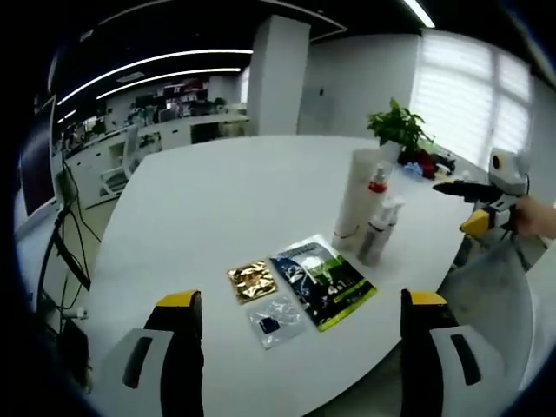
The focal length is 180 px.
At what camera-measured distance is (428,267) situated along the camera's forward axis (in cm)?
30.8

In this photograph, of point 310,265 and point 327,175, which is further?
point 327,175

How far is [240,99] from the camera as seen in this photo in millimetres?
4551

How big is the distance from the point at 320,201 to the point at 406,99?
241.1cm

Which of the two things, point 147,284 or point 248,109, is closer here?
point 147,284

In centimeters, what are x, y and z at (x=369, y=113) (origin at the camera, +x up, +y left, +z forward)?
(149.5, -108.8, 228.1)

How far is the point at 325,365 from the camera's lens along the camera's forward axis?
0.165m

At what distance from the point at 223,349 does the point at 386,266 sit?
30.4cm

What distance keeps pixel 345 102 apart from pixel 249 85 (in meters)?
1.592

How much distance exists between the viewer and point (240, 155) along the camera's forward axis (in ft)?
2.418

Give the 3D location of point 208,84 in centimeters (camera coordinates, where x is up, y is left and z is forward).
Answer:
(372.9, 254.2, 386.7)

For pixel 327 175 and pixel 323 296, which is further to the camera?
pixel 327 175

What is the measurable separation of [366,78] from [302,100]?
1.451 m

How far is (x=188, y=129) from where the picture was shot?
5.757 feet

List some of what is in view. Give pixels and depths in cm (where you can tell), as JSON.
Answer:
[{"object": "gold sachet", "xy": [252, 280], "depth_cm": 26.4}, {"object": "dark green sachet", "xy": [323, 277], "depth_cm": 27.8}, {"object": "small bottle", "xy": [377, 233], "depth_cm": 26.9}, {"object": "tube", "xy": [354, 199], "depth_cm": 27.6}, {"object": "potted plant", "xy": [400, 124], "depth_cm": 85.6}, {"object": "small clear packet", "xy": [272, 319]}]

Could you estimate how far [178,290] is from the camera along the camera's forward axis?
22.2 cm

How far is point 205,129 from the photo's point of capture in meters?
2.739

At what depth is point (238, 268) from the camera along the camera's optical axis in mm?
278
